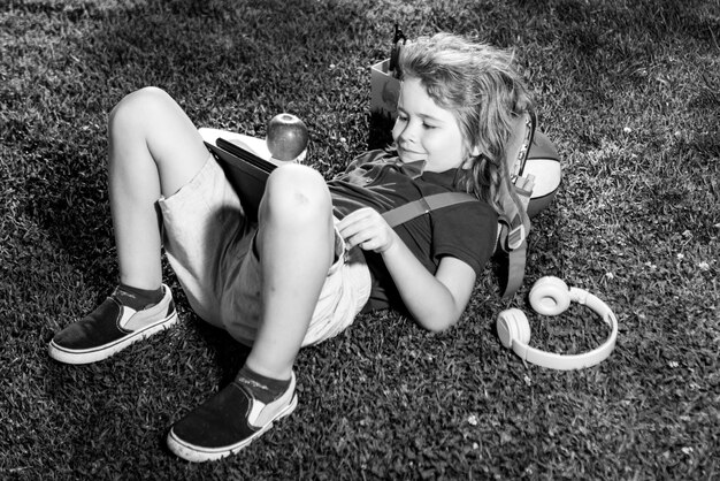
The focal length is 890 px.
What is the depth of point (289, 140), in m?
3.512
